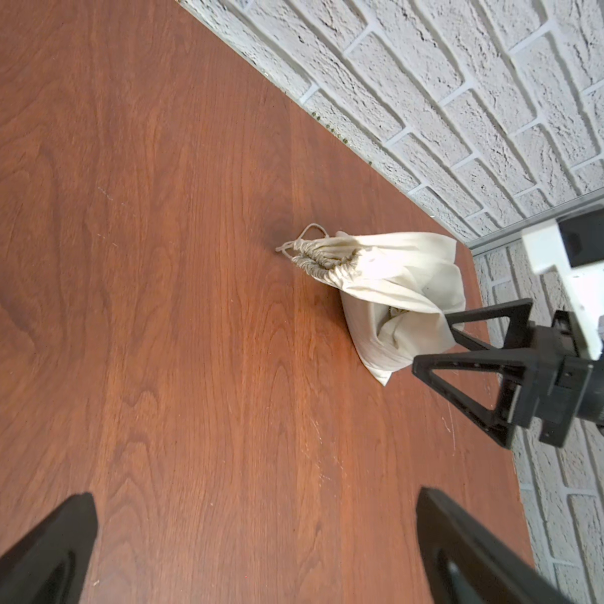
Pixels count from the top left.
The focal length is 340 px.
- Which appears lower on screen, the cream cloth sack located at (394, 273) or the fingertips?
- the fingertips
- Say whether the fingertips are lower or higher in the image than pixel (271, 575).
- higher
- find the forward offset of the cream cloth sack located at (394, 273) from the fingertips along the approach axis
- 0.258 metres
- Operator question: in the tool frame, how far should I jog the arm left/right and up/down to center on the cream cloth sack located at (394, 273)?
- 0.137 metres right, 0.034 metres down
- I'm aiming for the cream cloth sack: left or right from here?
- right
